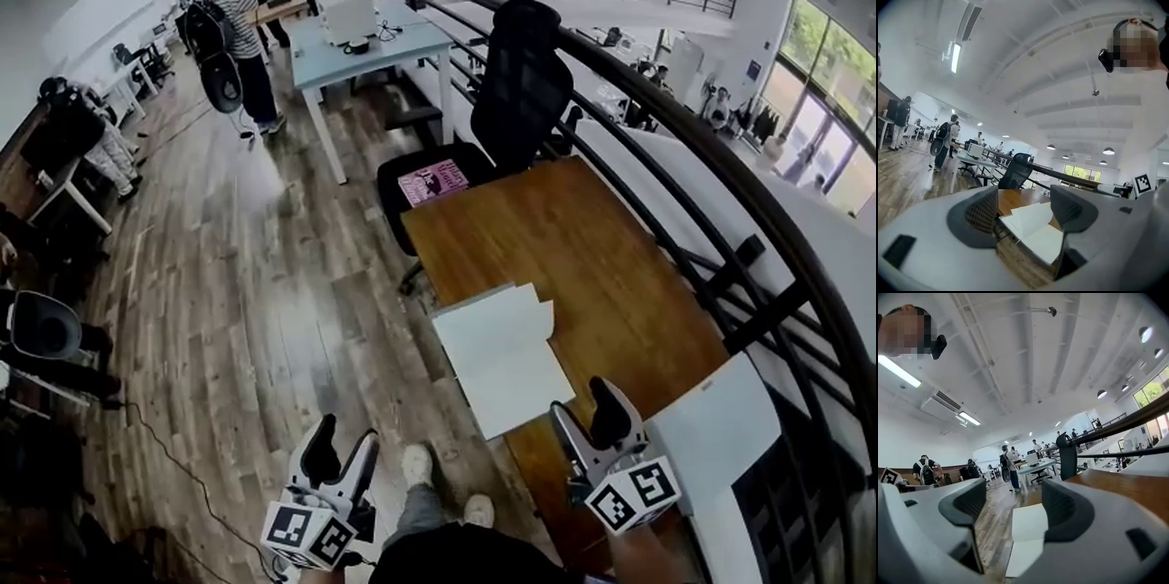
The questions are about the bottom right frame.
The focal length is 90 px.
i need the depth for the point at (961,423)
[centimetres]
254.6 cm.
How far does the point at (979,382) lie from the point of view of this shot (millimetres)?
The point at (979,382) sits about 2103 mm away.
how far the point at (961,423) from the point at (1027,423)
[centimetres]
approx 302.8 cm
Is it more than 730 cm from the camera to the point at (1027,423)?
Nope.
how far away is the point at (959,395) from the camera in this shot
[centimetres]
Its depth is about 210.3 cm.
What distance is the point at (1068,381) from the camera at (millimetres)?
Around 3633 mm.
